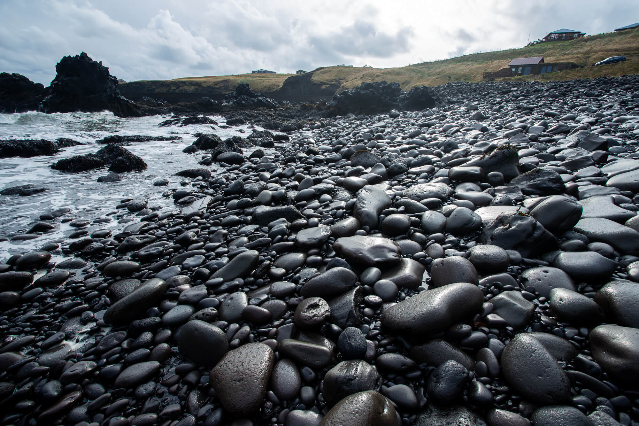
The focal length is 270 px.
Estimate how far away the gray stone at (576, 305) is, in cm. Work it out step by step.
Edges: (549, 299), (604, 317)
Physical span: about 38.0 cm
Span in the image = sqrt((604 - 549)^2 + (317 - 299)^2) = 58 px
Distance from the camera = focal length * physical span / span in the image = 270 * 38.0 / 58 = 176.9 cm
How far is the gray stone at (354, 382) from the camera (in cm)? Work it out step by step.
Edges: (322, 393), (380, 375)
Physical span: about 36.0 cm
Span in the image = sqrt((380 - 322)^2 + (393 - 375)^2) = 61 px
Distance from the camera = focal length * physical span / span in the image = 270 * 36.0 / 61 = 159.3 cm
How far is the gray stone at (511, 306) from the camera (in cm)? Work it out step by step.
Edges: (494, 296), (527, 323)
Physical span: about 30.3 cm
Span in the image = sqrt((527 - 494)^2 + (323 - 296)^2) = 43 px
Distance from the camera = focal length * physical span / span in the image = 270 * 30.3 / 43 = 190.3 cm
